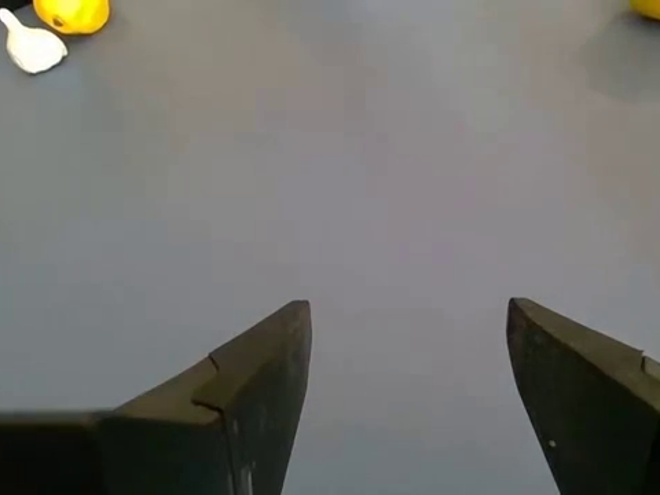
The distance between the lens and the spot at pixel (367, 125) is 266 millimeters.
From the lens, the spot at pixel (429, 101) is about 268 millimeters away.
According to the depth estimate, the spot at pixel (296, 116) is 282 millimeters from the camera.
